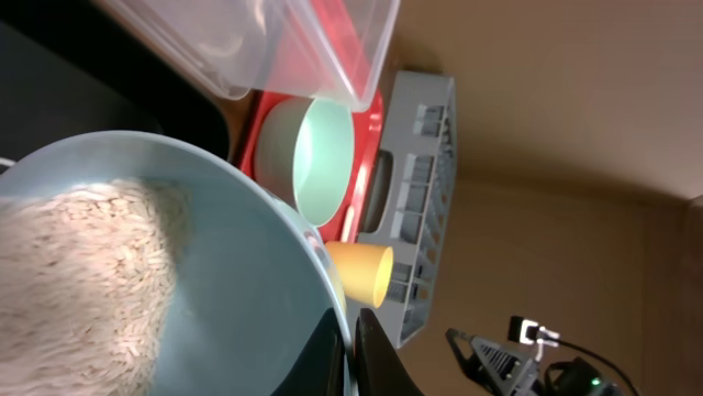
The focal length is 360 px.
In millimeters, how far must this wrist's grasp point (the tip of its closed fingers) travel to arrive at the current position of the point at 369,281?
317

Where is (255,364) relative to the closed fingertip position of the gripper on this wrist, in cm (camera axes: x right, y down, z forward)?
(-3.4, 2.6, 3.2)

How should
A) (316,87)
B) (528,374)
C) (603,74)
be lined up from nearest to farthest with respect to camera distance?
(316,87) → (528,374) → (603,74)

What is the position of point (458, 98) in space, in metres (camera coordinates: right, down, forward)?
(0.227, -0.214, 0.758)

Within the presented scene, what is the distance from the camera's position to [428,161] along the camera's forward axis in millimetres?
608

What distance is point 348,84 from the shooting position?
7.45 inches

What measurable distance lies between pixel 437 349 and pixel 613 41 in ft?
2.88

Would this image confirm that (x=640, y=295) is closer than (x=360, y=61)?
No

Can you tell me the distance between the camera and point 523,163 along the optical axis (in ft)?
3.10

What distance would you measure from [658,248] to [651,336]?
0.22 metres

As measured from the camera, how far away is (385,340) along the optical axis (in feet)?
0.24

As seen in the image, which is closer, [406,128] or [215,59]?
[215,59]

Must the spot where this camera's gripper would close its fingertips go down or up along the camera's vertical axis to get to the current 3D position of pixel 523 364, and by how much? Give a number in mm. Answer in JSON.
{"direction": "down", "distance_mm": 192}

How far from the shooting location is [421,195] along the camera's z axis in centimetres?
59.8

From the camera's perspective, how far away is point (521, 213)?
108.8 centimetres

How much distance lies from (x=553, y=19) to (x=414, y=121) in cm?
24.9

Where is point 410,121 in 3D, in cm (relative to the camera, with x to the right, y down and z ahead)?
(10.3, -13.6, 62.9)

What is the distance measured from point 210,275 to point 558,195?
3.739ft

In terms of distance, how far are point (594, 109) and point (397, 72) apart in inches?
14.95

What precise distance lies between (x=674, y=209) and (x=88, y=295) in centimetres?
122.9

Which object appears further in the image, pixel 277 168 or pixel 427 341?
pixel 427 341

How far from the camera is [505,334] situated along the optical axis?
100.7cm

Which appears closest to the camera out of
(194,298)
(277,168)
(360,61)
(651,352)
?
(194,298)

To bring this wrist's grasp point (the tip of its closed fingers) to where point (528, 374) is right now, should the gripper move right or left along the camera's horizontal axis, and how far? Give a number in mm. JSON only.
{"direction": "right", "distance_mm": 248}

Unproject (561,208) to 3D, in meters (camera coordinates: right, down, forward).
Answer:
(0.617, 0.028, 1.041)

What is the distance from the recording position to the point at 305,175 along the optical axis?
0.36 meters

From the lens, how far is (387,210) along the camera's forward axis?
23.73 inches
